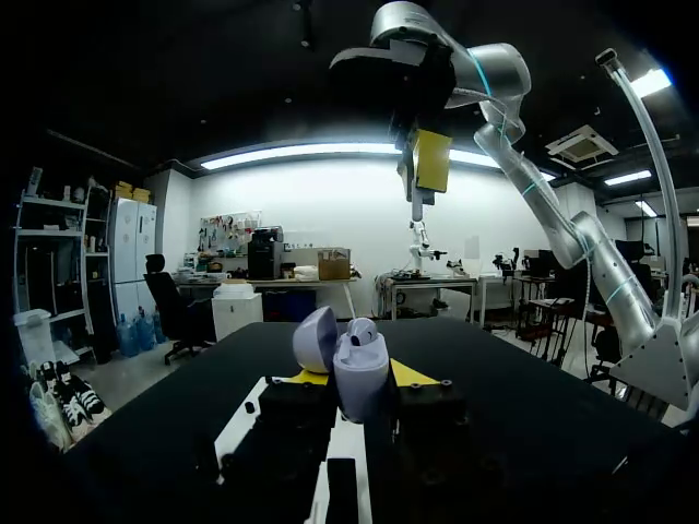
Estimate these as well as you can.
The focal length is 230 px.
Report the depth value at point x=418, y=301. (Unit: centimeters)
318
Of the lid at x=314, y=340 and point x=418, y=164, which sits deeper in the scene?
point x=418, y=164
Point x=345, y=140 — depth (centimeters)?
255
